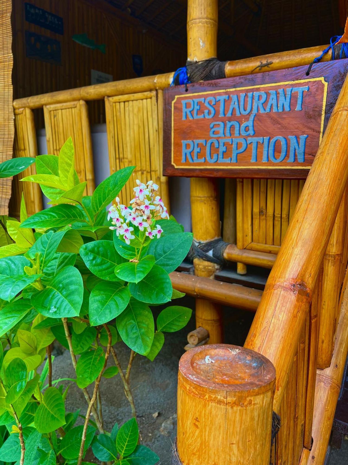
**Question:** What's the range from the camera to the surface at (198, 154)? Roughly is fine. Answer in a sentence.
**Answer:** The surface at (198, 154) lies at roughly 204 cm from the camera.

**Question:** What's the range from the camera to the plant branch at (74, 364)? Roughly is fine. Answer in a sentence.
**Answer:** The plant branch at (74, 364) lies at roughly 155 cm from the camera.

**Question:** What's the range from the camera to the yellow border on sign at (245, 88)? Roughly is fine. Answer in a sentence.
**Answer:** The yellow border on sign at (245, 88) lies at roughly 191 cm from the camera.

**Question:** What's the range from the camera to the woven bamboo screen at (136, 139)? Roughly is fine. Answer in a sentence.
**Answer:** The woven bamboo screen at (136, 139) lies at roughly 231 cm from the camera.

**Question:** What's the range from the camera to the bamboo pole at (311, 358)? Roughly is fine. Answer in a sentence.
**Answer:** The bamboo pole at (311, 358) lies at roughly 136 cm from the camera.

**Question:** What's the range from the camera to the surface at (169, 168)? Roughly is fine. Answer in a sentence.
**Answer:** The surface at (169, 168) lies at roughly 213 cm from the camera.

